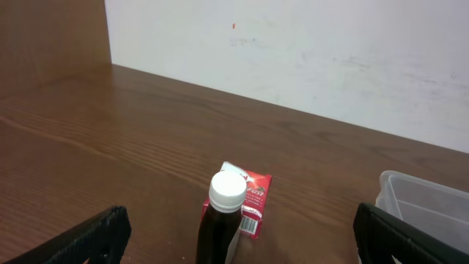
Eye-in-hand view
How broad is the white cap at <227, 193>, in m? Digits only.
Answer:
0.029
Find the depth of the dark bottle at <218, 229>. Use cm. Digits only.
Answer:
19.6
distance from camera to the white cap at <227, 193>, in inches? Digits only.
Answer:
7.3
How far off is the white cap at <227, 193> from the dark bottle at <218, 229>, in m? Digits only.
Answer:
0.036
